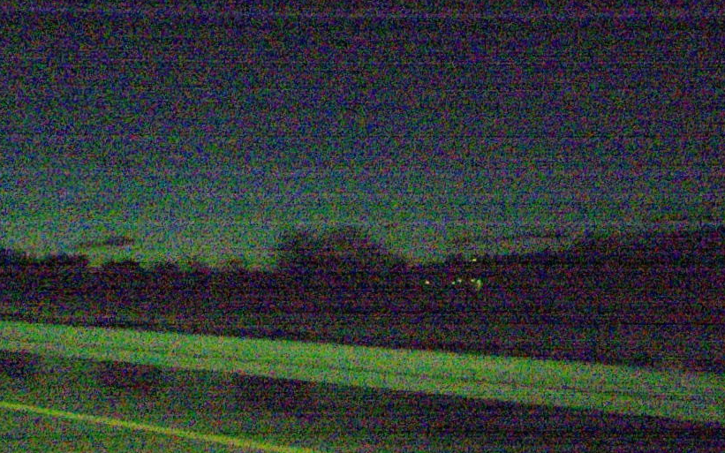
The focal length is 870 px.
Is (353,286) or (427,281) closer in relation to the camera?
(353,286)

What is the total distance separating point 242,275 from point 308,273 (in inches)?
233

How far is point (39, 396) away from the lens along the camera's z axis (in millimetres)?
8992

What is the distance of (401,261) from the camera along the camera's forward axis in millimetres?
48366

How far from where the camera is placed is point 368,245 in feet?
152

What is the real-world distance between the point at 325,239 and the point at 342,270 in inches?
84.2

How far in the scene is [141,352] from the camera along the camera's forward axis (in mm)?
8542

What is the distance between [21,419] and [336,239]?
38.2 meters

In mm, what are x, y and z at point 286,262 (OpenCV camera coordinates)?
(-3833, 1821, 45887)

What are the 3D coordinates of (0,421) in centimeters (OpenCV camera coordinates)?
(-301, 158, 776)

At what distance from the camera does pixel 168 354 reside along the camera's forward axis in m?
8.35

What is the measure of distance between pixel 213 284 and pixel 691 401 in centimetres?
5290

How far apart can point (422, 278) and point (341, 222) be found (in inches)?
259

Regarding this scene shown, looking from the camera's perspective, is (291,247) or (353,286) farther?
(291,247)

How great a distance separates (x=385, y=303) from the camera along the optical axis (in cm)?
4391

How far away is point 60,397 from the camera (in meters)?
8.95

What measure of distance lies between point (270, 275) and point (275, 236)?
501cm

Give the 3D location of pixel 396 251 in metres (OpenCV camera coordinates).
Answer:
(1.92, 1.33, 48.34)

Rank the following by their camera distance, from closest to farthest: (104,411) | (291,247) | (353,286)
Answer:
(104,411), (353,286), (291,247)

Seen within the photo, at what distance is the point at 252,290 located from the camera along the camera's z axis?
3809 centimetres

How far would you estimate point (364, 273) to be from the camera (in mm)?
42412

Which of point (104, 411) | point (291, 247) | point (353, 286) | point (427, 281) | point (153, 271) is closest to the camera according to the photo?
point (104, 411)
